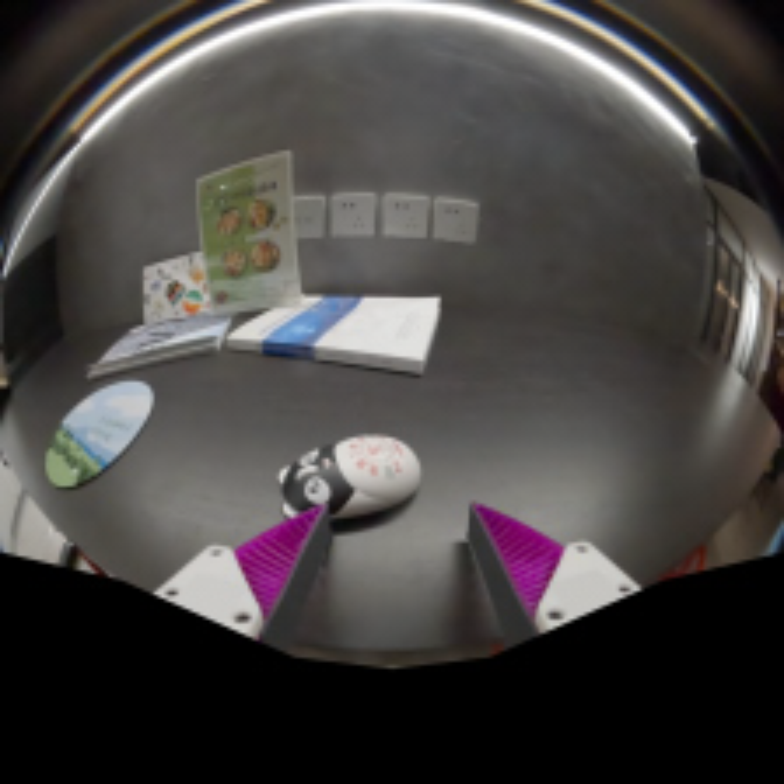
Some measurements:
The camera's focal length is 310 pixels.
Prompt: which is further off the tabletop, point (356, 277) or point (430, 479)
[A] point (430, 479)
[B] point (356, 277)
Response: [B] point (356, 277)

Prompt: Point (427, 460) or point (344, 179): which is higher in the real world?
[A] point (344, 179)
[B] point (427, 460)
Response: [A] point (344, 179)

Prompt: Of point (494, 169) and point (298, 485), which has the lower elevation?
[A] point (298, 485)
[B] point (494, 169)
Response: [A] point (298, 485)

